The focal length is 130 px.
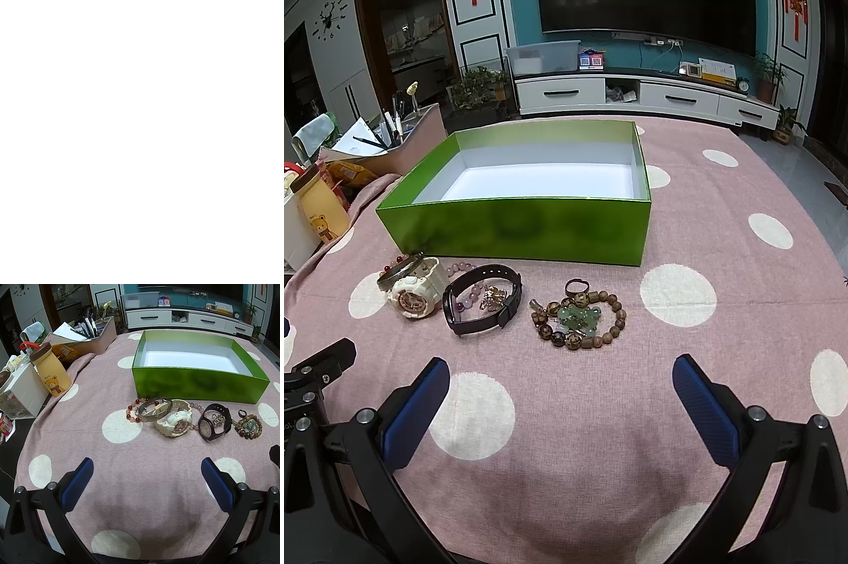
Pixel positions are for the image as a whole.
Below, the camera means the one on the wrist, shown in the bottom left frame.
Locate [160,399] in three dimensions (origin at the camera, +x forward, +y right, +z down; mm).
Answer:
(243, 39, -47)

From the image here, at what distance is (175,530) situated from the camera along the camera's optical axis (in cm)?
12.8

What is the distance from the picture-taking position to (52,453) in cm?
21.1

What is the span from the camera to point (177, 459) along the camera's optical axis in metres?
0.18

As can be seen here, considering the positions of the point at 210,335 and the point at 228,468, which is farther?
the point at 210,335

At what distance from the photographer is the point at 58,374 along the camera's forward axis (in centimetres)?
26.6

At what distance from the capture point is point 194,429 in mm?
206

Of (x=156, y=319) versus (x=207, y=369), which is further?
(x=156, y=319)

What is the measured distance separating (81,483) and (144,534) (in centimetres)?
12.1

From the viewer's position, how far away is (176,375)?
19.6 cm

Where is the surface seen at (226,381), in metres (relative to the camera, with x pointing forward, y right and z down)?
(0.184, 0.149, -0.073)

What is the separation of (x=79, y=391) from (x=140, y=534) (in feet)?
1.03

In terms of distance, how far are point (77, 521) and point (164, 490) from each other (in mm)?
142

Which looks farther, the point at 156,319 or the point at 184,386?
the point at 156,319

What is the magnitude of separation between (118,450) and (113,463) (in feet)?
0.07

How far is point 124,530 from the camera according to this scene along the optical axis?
13.5cm

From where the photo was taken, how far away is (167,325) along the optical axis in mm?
1400
